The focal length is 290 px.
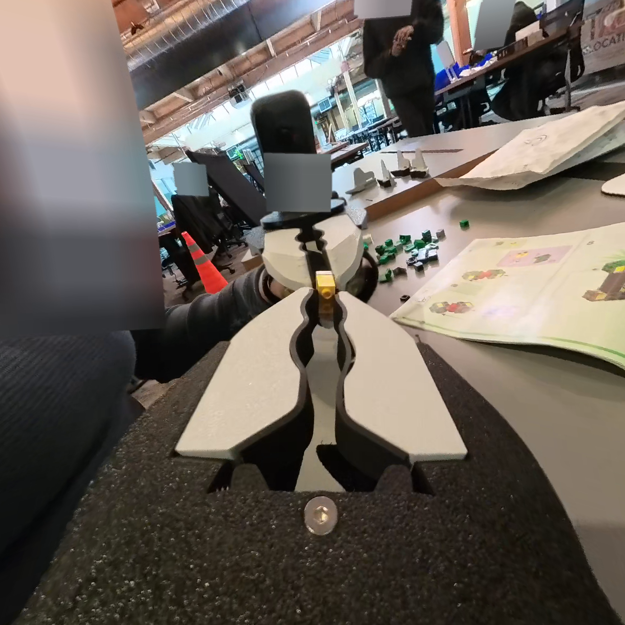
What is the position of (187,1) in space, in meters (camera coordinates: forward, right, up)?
(3.661, -1.515, 3.795)

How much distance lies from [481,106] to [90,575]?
4.964m

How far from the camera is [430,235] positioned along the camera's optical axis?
0.432 m

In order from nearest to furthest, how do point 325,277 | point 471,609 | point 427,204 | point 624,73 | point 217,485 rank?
point 471,609 → point 217,485 → point 325,277 → point 427,204 → point 624,73

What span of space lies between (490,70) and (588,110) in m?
2.827

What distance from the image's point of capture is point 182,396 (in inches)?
3.01

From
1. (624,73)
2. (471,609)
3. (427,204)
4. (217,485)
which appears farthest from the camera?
(624,73)

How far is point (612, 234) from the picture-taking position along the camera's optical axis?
0.244 m

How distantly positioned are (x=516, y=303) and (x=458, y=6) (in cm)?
576.4

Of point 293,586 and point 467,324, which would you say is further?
point 467,324

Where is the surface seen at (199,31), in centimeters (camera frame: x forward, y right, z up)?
(397.4, -148.7, 373.6)

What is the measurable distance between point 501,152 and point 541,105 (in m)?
3.634

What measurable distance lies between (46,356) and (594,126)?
65.2 centimetres

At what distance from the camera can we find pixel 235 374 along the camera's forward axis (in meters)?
0.083

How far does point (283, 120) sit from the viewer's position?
8.57 inches

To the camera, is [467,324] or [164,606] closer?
[164,606]

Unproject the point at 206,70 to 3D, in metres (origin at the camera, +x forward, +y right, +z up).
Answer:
(4.352, -1.538, 3.530)

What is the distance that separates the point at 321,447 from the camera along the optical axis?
0.208 meters

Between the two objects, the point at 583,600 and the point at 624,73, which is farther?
the point at 624,73

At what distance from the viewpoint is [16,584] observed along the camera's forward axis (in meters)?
0.161

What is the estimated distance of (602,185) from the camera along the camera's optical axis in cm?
34.1

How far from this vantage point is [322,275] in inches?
5.77

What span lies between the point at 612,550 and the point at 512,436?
4.26 inches
